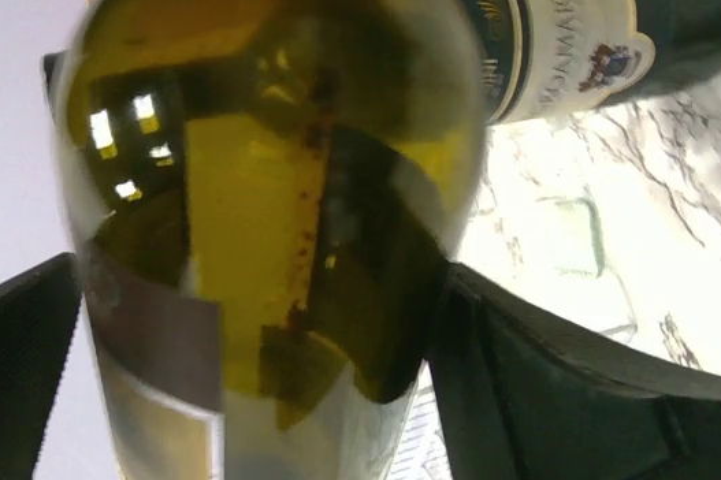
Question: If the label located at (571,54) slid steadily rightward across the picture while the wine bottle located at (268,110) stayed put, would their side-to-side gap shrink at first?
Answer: No

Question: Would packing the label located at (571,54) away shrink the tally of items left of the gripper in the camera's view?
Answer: No

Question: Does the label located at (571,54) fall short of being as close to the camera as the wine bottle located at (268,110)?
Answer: Yes

